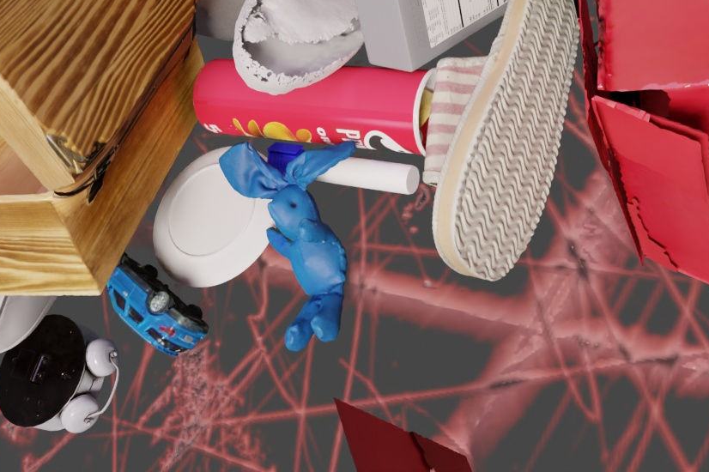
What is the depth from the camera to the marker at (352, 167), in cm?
64.5
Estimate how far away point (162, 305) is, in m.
0.634
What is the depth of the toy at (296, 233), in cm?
60.0
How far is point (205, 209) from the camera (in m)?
0.689
